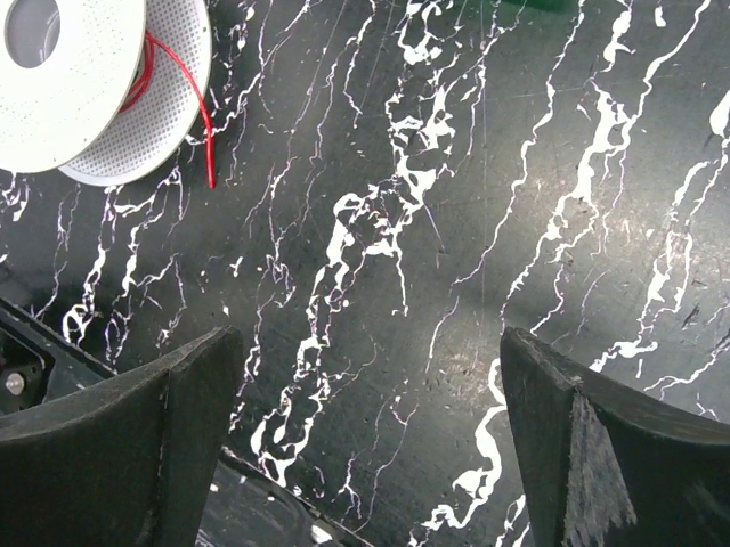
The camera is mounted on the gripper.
Prompt: What distance is the spot at [541, 76] from the camera at? Measure in m.
Response: 0.292 m

Prompt: What's the distance to the spot at [339, 392] from the camera position? Measure in m.
Response: 0.345 m

Prompt: Can you tell me which is farther away, the spot at [218, 80] or the spot at [54, 275]?
Response: the spot at [54, 275]

Prompt: Depth reading at the spot at [73, 154]? Measure in m.
Response: 0.339 m

Prompt: The spot at [151, 377] and the spot at [314, 130]: which one is nearer to the camera?
Response: the spot at [151, 377]

